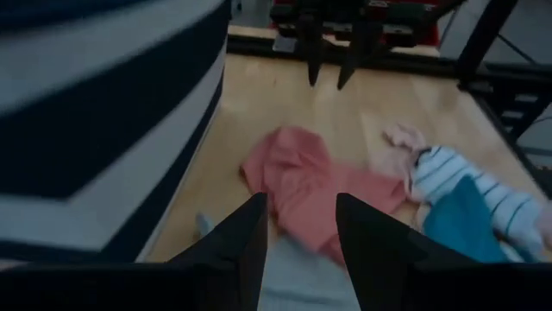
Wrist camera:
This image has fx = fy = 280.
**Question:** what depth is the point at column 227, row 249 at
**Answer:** 64 millimeters.

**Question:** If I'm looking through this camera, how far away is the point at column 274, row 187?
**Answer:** 357 millimeters.

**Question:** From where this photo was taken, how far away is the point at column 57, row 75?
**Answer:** 120 millimeters.

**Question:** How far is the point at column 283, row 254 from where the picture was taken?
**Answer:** 307 millimeters.

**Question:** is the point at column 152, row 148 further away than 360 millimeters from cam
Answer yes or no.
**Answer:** No.

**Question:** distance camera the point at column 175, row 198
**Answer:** 348 millimeters.

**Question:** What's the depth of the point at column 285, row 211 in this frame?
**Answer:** 317 millimeters.

